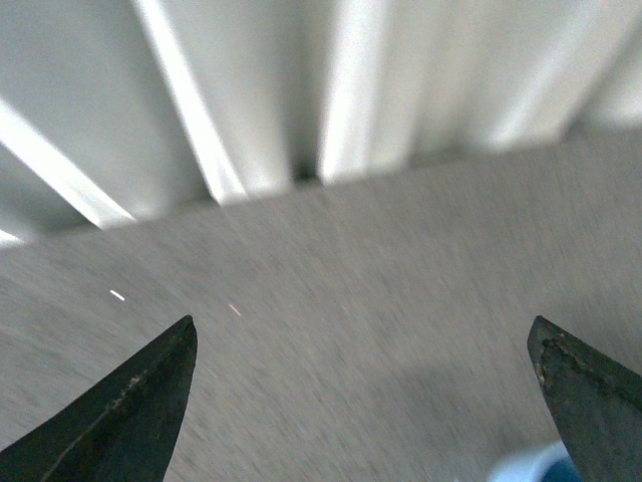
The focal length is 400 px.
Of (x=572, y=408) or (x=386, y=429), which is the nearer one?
(x=572, y=408)

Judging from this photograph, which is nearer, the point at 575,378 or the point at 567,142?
the point at 575,378

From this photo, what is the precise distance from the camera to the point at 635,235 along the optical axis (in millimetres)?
408

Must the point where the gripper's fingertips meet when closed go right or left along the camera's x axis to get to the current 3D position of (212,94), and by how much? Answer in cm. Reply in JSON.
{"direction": "left", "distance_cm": 9.0}

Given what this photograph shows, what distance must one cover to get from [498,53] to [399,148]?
0.410ft

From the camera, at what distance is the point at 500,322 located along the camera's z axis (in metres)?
0.369

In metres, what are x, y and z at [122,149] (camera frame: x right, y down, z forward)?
(-0.181, -0.089, 0.364)

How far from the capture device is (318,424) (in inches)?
13.06

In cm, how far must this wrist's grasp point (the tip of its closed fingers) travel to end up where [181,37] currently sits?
22.8

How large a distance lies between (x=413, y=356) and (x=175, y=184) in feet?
1.013

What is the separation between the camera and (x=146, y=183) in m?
0.413

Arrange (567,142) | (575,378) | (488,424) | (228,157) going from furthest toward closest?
1. (567,142)
2. (228,157)
3. (488,424)
4. (575,378)

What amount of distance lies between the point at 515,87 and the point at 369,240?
20.4 centimetres

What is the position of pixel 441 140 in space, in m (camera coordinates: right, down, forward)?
(0.139, -0.122, 0.458)

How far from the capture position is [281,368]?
0.355 m

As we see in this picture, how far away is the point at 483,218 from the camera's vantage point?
0.424 metres

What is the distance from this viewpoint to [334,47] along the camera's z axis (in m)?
0.290

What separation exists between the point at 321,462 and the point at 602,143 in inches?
18.46

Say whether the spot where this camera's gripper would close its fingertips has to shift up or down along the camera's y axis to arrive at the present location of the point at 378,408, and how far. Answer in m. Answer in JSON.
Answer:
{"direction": "down", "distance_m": 0.115}

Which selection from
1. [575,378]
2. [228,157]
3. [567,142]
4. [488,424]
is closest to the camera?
[575,378]

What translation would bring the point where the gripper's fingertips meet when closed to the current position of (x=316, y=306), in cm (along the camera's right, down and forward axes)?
(-1.3, 3.6, 28.0)

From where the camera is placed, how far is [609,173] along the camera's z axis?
44.8 centimetres

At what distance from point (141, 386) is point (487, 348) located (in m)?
0.344

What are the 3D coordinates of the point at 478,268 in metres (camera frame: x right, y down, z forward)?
(0.157, 0.022, 0.396)

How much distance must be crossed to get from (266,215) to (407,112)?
0.178 m

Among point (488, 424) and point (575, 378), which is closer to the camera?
point (575, 378)

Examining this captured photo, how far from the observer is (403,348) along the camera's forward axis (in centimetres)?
36.0
